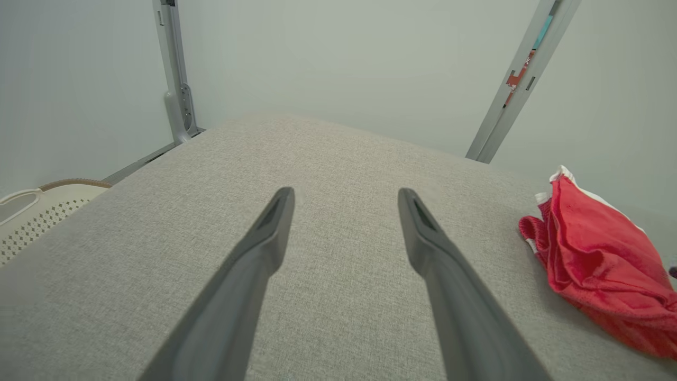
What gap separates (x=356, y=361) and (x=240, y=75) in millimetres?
882

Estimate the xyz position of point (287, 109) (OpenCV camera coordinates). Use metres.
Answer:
(-0.167, -0.238, 0.856)

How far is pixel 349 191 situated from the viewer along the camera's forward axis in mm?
324

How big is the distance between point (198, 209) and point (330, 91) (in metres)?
0.614

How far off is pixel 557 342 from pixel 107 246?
1.328ft

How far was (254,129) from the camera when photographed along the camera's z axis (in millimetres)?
442

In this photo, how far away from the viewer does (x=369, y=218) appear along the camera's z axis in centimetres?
29.1

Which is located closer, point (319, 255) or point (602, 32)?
point (319, 255)

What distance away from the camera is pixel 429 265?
74mm

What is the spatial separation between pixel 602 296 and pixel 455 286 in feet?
0.809

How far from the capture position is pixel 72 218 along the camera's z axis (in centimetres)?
25.5

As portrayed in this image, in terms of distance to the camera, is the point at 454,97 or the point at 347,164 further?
the point at 454,97

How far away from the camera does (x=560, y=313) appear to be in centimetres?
22.8

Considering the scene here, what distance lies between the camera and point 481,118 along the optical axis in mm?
714

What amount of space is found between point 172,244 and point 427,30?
707 mm

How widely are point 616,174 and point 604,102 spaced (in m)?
0.225

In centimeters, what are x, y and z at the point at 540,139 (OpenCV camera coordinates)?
(56.1, -11.5, 69.9)

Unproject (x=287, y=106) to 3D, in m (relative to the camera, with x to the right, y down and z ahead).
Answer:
(-0.165, -0.247, 0.850)

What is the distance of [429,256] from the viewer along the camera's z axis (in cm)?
7.5

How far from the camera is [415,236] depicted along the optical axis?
0.263 feet

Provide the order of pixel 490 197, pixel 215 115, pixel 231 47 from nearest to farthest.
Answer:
pixel 490 197, pixel 231 47, pixel 215 115

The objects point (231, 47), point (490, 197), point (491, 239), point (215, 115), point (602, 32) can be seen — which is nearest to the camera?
point (491, 239)
